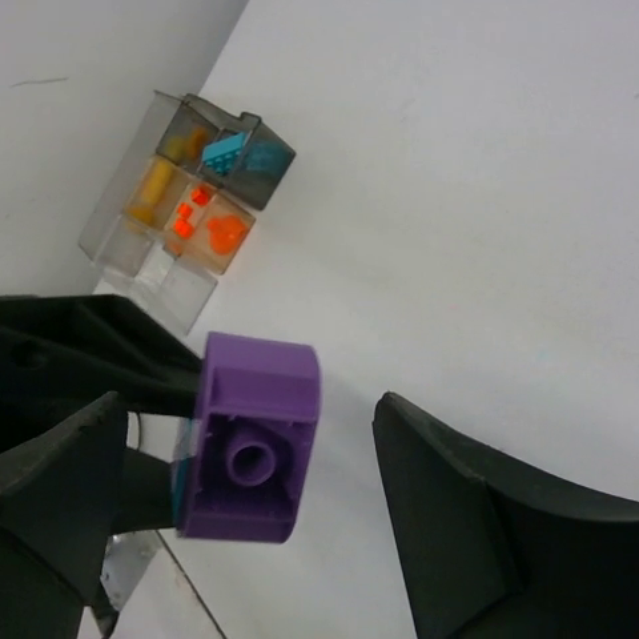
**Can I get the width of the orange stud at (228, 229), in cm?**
4.4 centimetres

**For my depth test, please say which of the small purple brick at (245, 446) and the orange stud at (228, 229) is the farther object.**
The orange stud

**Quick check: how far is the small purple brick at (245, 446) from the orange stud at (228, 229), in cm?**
42.1 centimetres

